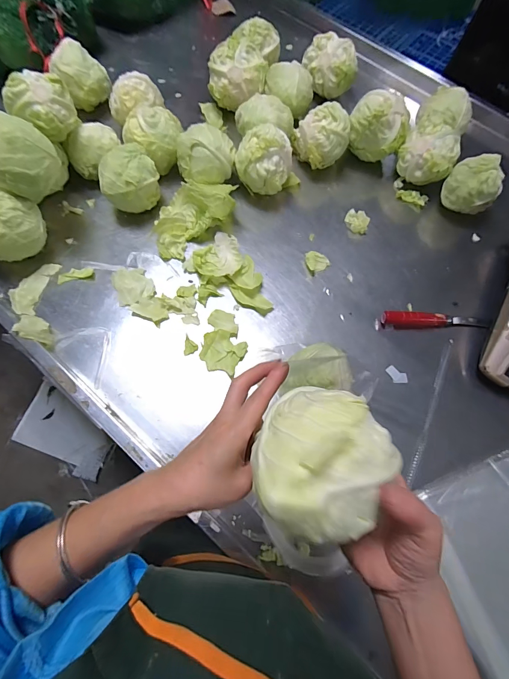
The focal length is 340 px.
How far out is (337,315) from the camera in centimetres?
63.2

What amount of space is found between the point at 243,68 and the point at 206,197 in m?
0.340

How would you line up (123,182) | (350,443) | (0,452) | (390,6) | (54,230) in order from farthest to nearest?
(390,6) > (0,452) > (54,230) > (123,182) > (350,443)

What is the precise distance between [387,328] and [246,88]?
1.993 ft

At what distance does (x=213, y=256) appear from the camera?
0.652m

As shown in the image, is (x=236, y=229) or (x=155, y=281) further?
(x=236, y=229)

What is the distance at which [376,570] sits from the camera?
10.41 inches

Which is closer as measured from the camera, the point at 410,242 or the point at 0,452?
the point at 410,242

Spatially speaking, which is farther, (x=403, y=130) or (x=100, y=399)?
(x=403, y=130)

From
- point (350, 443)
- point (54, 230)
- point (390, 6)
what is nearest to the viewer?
point (350, 443)

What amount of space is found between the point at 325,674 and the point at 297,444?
14.2 cm

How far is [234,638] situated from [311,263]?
571mm

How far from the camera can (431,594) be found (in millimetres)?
254

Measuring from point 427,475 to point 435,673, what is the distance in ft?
1.063

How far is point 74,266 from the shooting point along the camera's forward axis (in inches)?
25.61

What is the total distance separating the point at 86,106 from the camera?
2.589 ft

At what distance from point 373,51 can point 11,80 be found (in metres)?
0.834

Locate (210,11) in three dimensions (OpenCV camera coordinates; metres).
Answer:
(-0.126, -0.938, 0.968)

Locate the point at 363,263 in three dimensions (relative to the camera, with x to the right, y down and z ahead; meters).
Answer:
(0.218, -0.153, 0.679)

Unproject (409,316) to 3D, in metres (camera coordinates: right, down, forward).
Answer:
(0.278, -0.042, 0.608)

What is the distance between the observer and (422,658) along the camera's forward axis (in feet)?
0.815

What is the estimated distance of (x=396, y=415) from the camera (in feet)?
1.898

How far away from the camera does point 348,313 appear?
0.636 m
